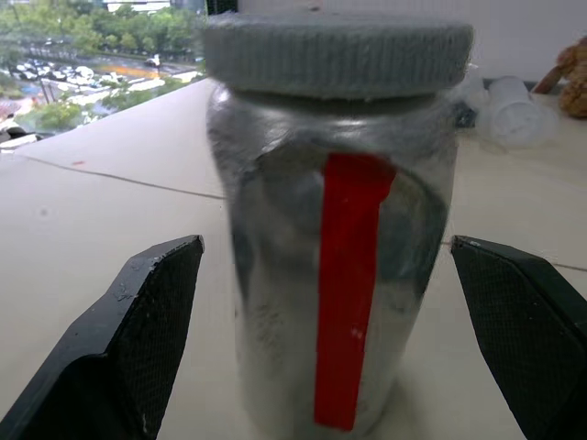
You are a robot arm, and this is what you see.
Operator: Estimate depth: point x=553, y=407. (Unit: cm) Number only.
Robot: 6.1
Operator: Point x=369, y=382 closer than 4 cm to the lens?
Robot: no
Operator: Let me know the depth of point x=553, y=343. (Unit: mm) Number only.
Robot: 62
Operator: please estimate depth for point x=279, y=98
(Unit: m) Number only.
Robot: 0.059
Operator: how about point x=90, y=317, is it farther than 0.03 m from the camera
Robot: yes
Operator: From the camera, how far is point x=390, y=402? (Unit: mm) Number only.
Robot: 115
